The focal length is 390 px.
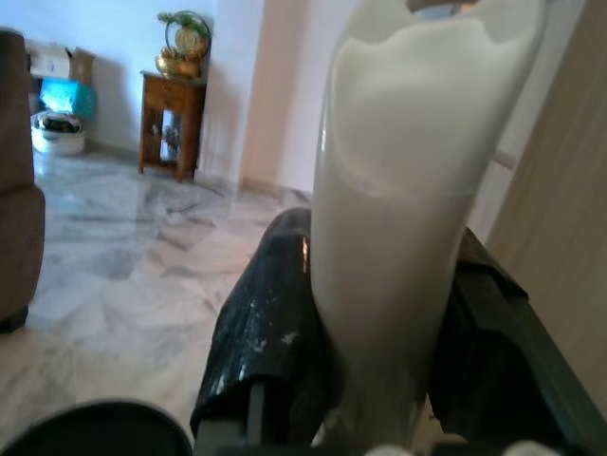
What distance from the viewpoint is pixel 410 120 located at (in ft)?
0.276

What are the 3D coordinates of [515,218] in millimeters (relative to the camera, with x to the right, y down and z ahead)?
(439, -7, 800)

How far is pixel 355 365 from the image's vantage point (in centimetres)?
6.8

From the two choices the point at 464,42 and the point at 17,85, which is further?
the point at 17,85

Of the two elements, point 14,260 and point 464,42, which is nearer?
point 464,42

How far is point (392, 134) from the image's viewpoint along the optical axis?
86mm

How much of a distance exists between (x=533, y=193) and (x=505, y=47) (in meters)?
0.834

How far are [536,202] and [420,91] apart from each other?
843mm

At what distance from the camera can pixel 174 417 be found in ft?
2.970

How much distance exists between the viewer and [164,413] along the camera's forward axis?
0.696 metres

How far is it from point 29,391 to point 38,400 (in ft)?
0.125

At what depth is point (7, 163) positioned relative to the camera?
34.02 inches

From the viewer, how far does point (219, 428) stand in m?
0.088

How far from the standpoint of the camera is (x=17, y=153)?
0.886m

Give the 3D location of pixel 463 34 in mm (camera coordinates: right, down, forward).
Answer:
(32, -38, 77)

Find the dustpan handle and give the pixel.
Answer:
(408, 208)
